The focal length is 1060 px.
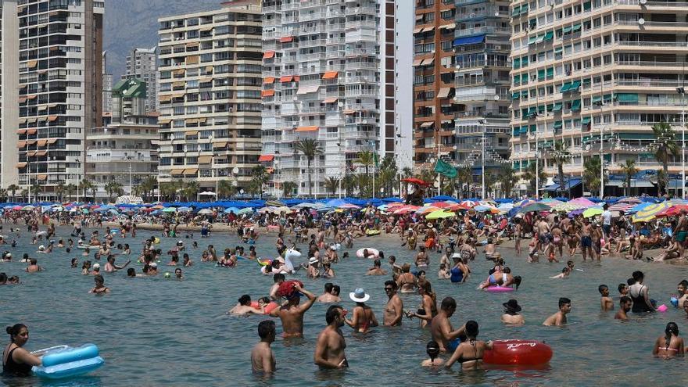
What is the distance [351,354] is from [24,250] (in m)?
47.4

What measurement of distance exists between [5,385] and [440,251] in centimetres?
3497

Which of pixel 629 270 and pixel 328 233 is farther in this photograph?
pixel 328 233

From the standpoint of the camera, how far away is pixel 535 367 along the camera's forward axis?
69.2ft

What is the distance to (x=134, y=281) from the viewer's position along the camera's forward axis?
4034 cm

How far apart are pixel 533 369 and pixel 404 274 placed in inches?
472

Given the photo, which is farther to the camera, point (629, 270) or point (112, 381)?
point (629, 270)

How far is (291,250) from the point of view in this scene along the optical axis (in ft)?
133

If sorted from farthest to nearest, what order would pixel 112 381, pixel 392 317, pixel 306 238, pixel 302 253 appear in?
pixel 306 238 → pixel 302 253 → pixel 392 317 → pixel 112 381

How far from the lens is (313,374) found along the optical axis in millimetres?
20750

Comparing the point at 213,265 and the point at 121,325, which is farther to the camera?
the point at 213,265

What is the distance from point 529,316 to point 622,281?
30.9 feet

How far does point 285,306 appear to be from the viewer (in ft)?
80.2

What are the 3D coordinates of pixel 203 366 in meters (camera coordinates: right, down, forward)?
(-2.97, 3.65, 22.47)

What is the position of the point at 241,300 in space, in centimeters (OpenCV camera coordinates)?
(-274, 287, 2850)

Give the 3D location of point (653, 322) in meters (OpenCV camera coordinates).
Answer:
(7.62, 3.18, 26.19)

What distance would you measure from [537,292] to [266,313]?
33.1 feet

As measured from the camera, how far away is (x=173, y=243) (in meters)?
70.9

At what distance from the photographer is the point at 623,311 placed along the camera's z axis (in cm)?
2678

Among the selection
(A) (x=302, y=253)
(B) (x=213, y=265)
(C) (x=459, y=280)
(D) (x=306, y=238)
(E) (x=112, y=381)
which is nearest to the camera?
(E) (x=112, y=381)

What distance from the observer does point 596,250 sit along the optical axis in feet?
148

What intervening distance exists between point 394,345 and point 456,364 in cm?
334

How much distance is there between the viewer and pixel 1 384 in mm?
20250
